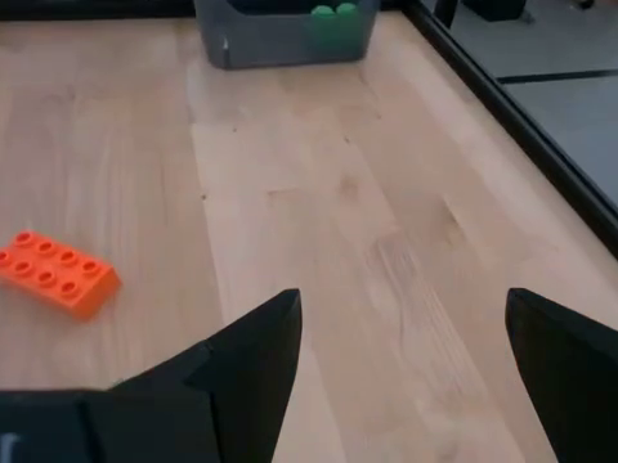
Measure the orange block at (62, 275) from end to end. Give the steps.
Physical size: about 6.6 cm
Edge pixels: (5, 247), (107, 297)
Size in pixels = sqrt((107 - 5)^2 + (297 - 247)^2) = 114 px
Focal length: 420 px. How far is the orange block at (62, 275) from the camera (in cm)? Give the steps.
Depth = focal length * physical size / size in pixels = 420 * 6.6 / 114 = 24.3 cm
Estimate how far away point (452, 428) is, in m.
0.230
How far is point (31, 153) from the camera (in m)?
0.318
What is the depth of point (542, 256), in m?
0.318
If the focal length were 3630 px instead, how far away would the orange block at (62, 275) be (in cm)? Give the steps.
Depth = focal length * physical size / size in pixels = 3630 * 6.6 / 114 = 210.2 cm
